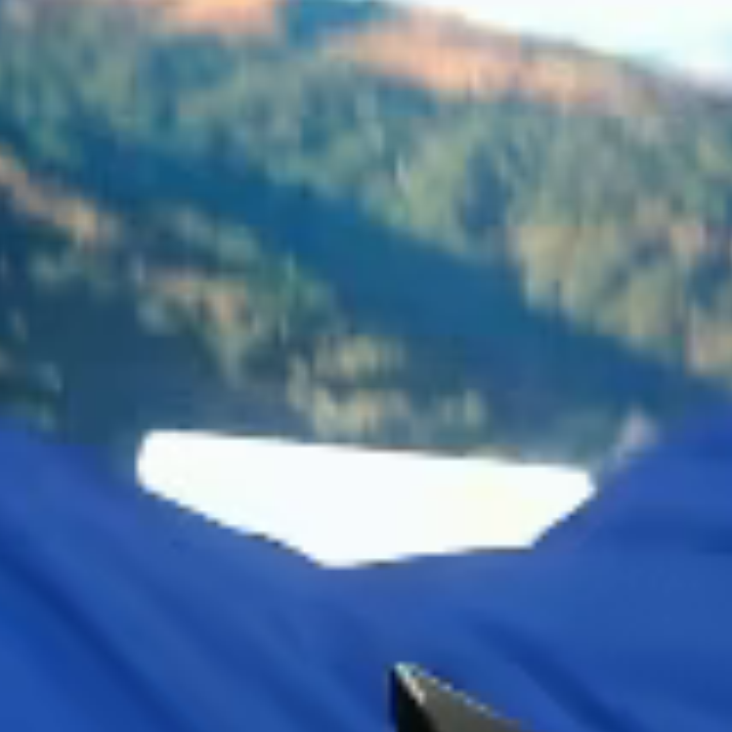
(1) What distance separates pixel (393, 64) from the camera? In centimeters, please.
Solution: 66.4 cm
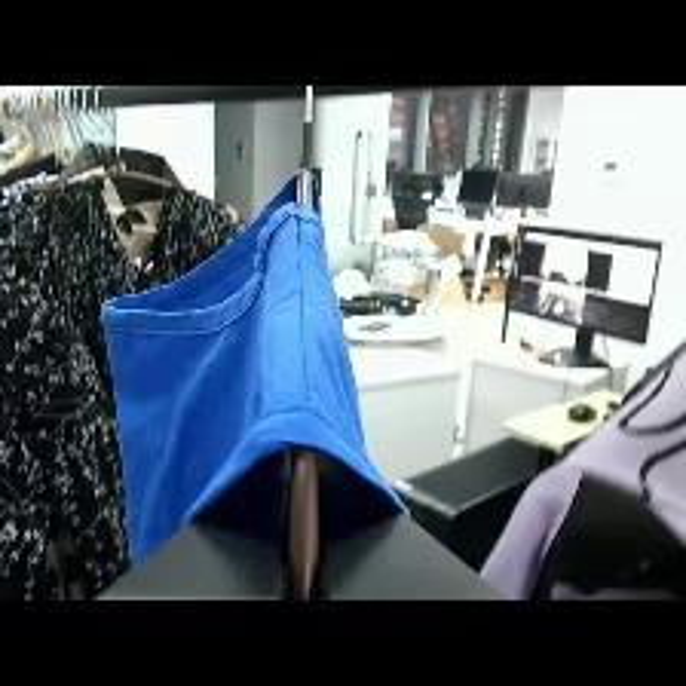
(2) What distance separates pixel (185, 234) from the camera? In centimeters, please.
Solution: 72.3 cm
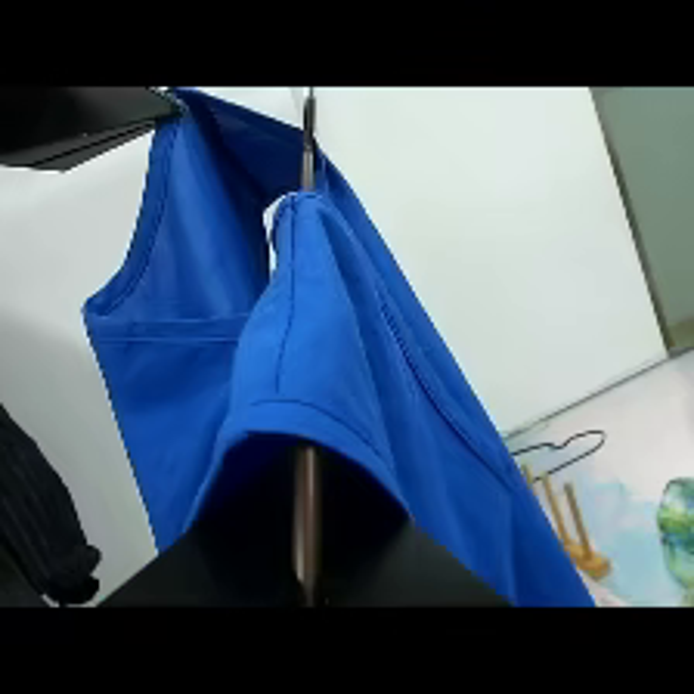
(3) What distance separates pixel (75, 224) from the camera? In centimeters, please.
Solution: 101.8 cm
